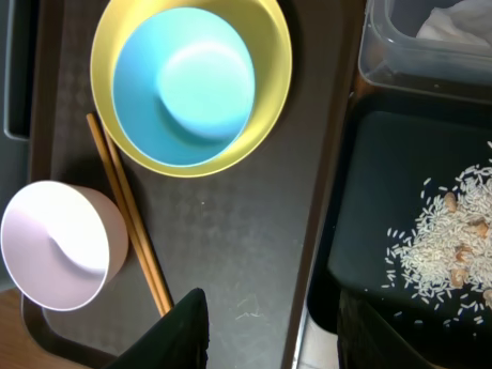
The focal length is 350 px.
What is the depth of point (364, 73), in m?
0.274
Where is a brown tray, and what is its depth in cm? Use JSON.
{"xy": [240, 246], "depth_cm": 31.8}
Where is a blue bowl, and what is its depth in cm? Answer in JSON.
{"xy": [186, 80], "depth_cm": 30.9}
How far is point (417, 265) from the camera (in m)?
0.283
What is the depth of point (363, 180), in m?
0.288
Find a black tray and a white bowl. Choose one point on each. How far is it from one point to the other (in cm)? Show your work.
Black tray: pixel (400, 160), depth: about 28.0 cm
White bowl: pixel (58, 246), depth: about 36.3 cm
Gap in the image plane: about 33.8 cm
Depth gap = 36.3 - 28.0 = 8.3 cm
Distance = sqrt(gap in the image plane^2 + depth gap^2) = sqrt(33.8^2 + 8.3^2) = 34.8 cm
